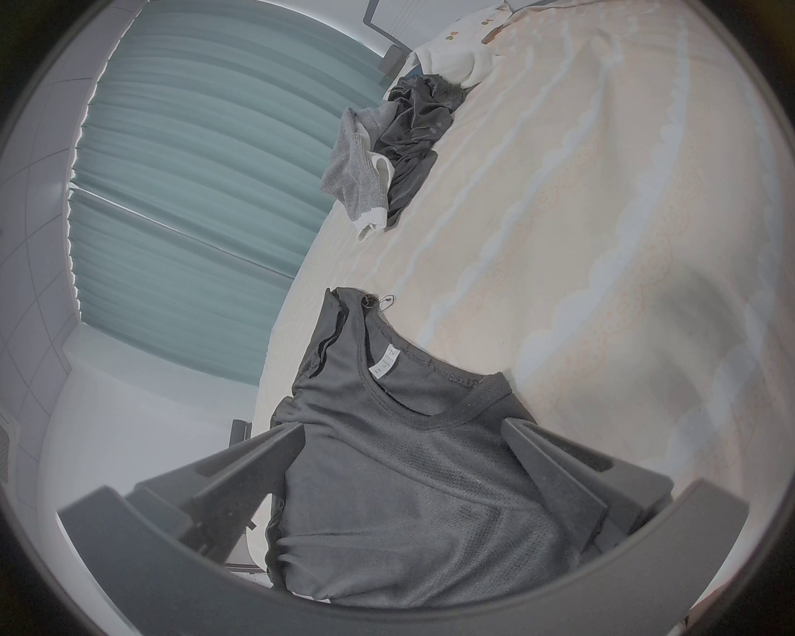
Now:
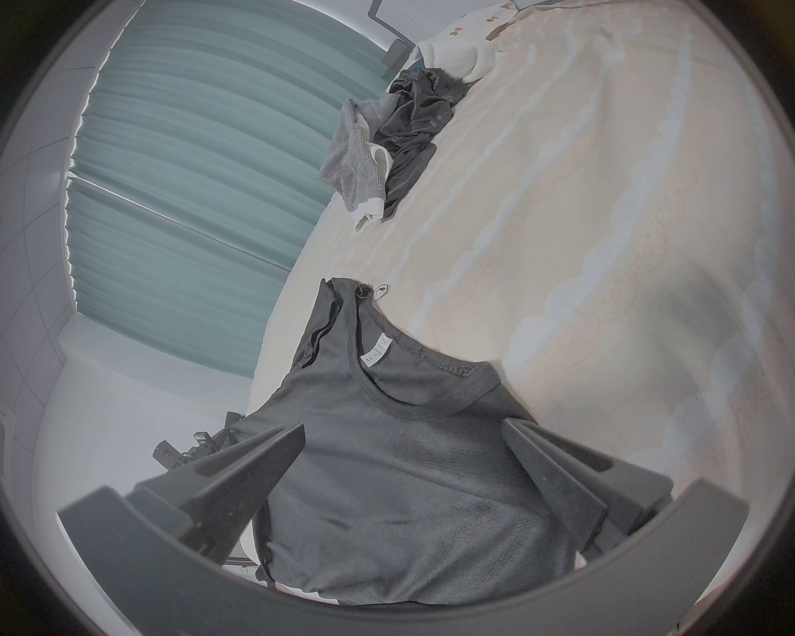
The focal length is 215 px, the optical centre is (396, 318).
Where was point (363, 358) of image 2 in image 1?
[372, 369]
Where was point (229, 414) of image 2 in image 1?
[235, 422]
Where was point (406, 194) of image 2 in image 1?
[409, 203]
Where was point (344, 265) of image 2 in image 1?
[348, 274]
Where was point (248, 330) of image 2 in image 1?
[253, 338]
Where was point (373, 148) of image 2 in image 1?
[374, 157]
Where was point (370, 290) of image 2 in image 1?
[376, 300]
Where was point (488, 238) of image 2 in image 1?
[494, 249]
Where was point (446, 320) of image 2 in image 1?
[453, 332]
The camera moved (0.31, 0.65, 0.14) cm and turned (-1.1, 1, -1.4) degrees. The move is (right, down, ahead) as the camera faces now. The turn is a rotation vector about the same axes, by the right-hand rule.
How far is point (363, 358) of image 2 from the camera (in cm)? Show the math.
Same point in image 1: (372, 369)
Lens distortion: small
Without the rotation = (372, 369) rotated by (1.1, -1, 1.4) degrees = (367, 364)
Disparity in y = 364 - 358 = 6 px, too small to triangulate
Depth by eye ≈ 20.8 cm
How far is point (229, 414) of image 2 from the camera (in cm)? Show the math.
Same point in image 1: (235, 422)
Lens distortion: too large to triangulate
Depth by eye ≈ 190.8 cm
